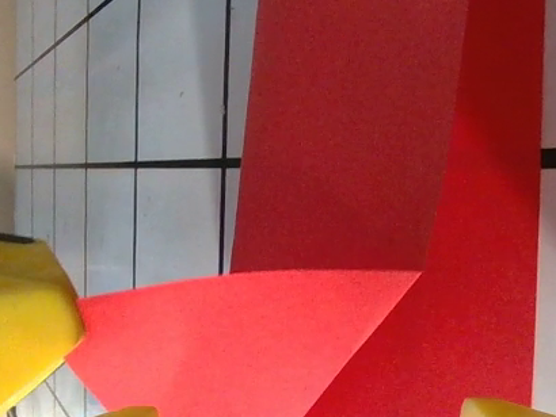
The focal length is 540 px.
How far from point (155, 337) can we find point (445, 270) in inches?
2.70

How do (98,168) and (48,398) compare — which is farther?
(48,398)

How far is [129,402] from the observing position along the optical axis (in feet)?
0.445

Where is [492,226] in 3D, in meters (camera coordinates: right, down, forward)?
(0.045, 0.004, 0.110)

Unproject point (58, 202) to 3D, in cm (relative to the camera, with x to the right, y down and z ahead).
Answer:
(-18.1, -0.5, 44.7)

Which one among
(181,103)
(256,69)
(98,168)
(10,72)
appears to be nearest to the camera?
(256,69)

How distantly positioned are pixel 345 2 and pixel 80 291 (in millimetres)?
318

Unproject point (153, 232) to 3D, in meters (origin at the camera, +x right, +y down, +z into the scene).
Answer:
(-0.063, 0.012, 0.273)

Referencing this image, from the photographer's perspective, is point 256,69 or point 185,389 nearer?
point 185,389

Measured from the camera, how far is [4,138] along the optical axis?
0.689 meters

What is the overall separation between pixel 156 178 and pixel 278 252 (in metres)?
0.121

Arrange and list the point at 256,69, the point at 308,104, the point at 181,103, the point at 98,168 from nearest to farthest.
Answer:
the point at 308,104 → the point at 256,69 → the point at 181,103 → the point at 98,168

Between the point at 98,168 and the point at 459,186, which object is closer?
the point at 459,186

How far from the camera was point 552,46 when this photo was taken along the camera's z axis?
10.2 cm

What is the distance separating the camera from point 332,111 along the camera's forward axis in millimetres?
146

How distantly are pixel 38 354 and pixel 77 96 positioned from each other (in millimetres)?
310

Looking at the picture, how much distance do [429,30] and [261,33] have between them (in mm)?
75

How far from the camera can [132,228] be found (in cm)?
30.0

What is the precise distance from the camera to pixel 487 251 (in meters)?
0.110

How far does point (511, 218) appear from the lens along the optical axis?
107 millimetres

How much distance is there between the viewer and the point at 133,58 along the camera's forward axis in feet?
0.973

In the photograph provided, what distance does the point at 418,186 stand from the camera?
0.394 ft

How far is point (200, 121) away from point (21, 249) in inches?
4.01
